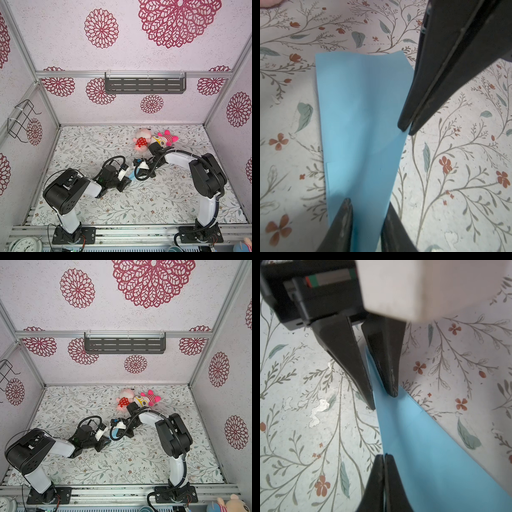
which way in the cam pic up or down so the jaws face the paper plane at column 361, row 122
Camera frame says up.
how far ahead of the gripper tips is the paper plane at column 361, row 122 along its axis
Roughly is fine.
6 cm more.
